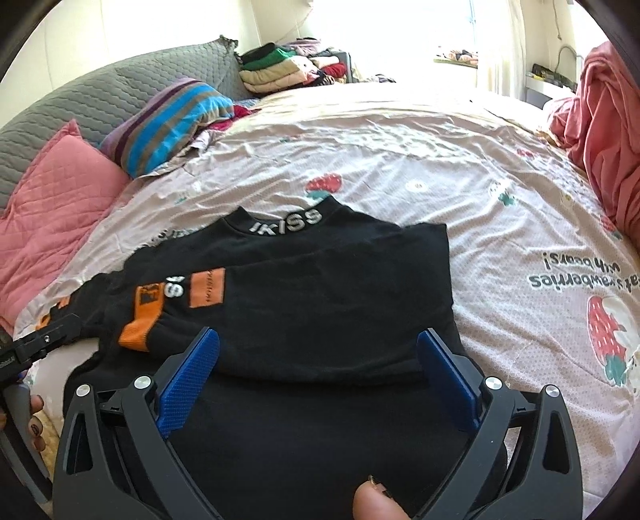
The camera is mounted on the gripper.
d_depth(the bed sheet located at (400, 159), the spot at (487, 236)) - 151 mm.
d_depth(the spot at (386, 148), the spot at (244, 377)) - 256 mm.
d_depth(the spot at (215, 73), the spot at (279, 306)) - 901 mm.
d(the spot at (202, 284), the bed sheet located at (400, 159)) - 373 mm.
the spot at (346, 285) camera range - 225 mm.
